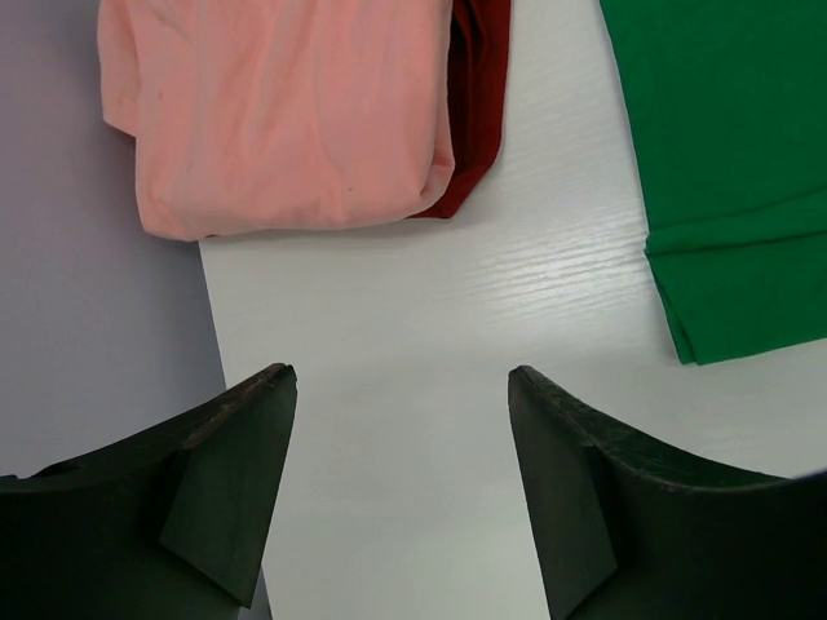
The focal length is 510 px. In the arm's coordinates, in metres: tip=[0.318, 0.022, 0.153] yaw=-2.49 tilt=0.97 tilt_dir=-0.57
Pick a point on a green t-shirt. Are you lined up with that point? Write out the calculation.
Green t-shirt: pixel (725, 76)
Spot straight below the gripper: (524, 346)
Offset right in the picture ≈ 0.095 m
Offset up in the picture ≈ 0.123 m
Picture right, in the arm's axes = (cos(yaw), sin(yaw)) = (cos(-2.49), sin(-2.49)) = (-0.795, -0.606)
Picture up, in the arm's axes = (-sin(yaw), cos(yaw)) = (0.606, -0.795)
Move = offset right × picture right + offset up × picture up = 0.095 × (-0.795, -0.606) + 0.123 × (0.606, -0.795) = (-0.001, -0.155) m
Goal = tip + move = (0.318, 0.022) + (-0.001, -0.155) = (0.317, -0.133) m
Distance to move = √((-0.001)² + (-0.155)²) = 0.155 m
Lined up (within 0.02 m)? 0.155 ≥ 0.02, so no
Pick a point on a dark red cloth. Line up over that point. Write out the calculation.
Dark red cloth: pixel (481, 25)
Spot straight below the gripper: (524, 346)
Offset right in the picture ≈ -0.013 m
Offset up in the picture ≈ 0.166 m
Picture right, in the arm's axes = (cos(yaw), sin(yaw)) = (cos(-2.49), sin(-2.49)) = (-0.795, -0.606)
Picture up, in the arm's axes = (-sin(yaw), cos(yaw)) = (0.606, -0.795)
Move = offset right × picture right + offset up × picture up = -0.013 × (-0.795, -0.606) + 0.166 × (0.606, -0.795) = (0.111, -0.124) m
Goal = tip + move = (0.318, 0.022) + (0.111, -0.124) = (0.429, -0.102) m
Distance to move = √(0.111² + (-0.124)²) = 0.166 m
Lined up before moving (within 0.02 m)? 0.166 ≥ 0.02, so no
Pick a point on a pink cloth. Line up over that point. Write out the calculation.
Pink cloth: pixel (274, 113)
Spot straight below the gripper: (524, 346)
Offset right in the picture ≈ -0.120 m
Offset up in the picture ≈ 0.128 m
Picture right, in the arm's axes = (cos(yaw), sin(yaw)) = (cos(-2.49), sin(-2.49)) = (-0.795, -0.606)
Picture up, in the arm's axes = (-sin(yaw), cos(yaw)) = (0.606, -0.795)
Move = offset right × picture right + offset up × picture up = -0.120 × (-0.795, -0.606) + 0.128 × (0.606, -0.795) = (0.173, -0.029) m
Goal = tip + move = (0.318, 0.022) + (0.173, -0.029) = (0.491, -0.007) m
Distance to move = √(0.173² + (-0.029)²) = 0.175 m
Lined up before moving (within 0.02 m)? 0.175 ≥ 0.02, so no
